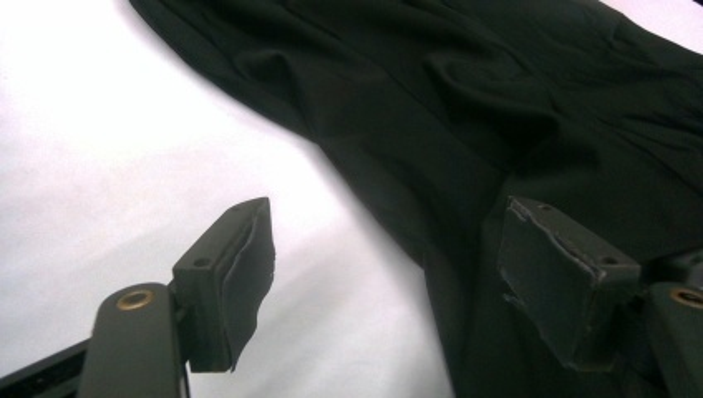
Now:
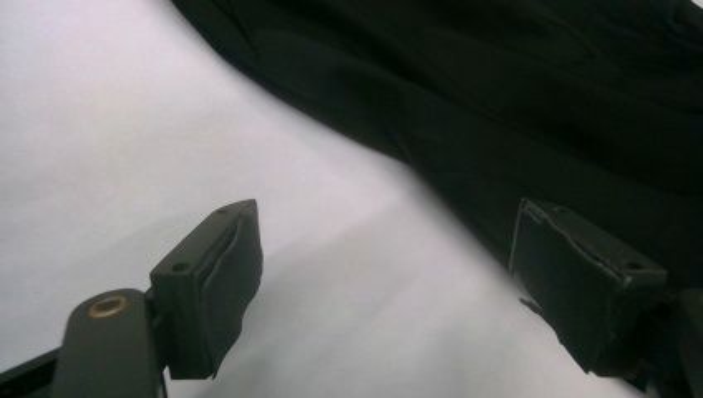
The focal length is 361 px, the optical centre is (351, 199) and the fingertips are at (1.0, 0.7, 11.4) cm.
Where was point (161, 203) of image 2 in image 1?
[149, 214]
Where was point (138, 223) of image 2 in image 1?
[129, 231]
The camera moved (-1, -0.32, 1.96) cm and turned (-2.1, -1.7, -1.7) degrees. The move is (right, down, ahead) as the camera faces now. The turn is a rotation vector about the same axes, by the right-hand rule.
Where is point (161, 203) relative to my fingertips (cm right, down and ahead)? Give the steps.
In image 1: (149, 214)
Lens distortion: small
With the camera's turn undone = (149, 214) rotated by (2.1, 1.7, 1.7) degrees = (163, 195)
Shift in y = 195 - 203 = -8 px, too small to triangulate
Depth by eye: about 12.4 cm
Right of the camera = (x - centre x) * depth / focal length = (161 - 351) * 12.4 / 361 = -6.5 cm
Down from the camera = (y - centre y) * depth / focal length = (203 - 199) * 12.4 / 361 = 0.1 cm
From the fingertips = (right, down, depth) - fingertips = (-6.5, 0.1, 12.4) - (1.0, 0.7, 11.4) = (-7.5, -0.6, 1.0) cm
Would closing now pinch that exact spot? no
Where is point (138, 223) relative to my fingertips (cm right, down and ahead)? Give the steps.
In image 1: (129, 231)
Lens distortion: small
With the camera's turn undone = (129, 231) rotated by (2.1, 1.7, 1.7) degrees = (143, 211)
Shift in y = 211 - 223 = -12 px
Pixels from centre = 211 - 199 = 12 px
Depth = (focal length * move down - pixels from centre * move ahead) / shift = (361 * (-0.32) - 12 * 1.96) / (-12) = (-115.52 - 23.52) / (-12) = -139.04 / (-12) = 11.6 cm
Right of the camera = (x - centre x) * depth / focal length = (138 - 351) * 11.6 / 361 = -6.8 cm
Down from the camera = (y - centre y) * depth / focal length = (223 - 199) * 11.6 / 361 = 0.8 cm
From the fingertips = (right, down, depth) - fingertips = (-6.8, 0.8, 11.6) - (1.0, 0.7, 11.4) = (-7.8, 0.1, 0.2) cm
Would closing now pinch that exact spot? no
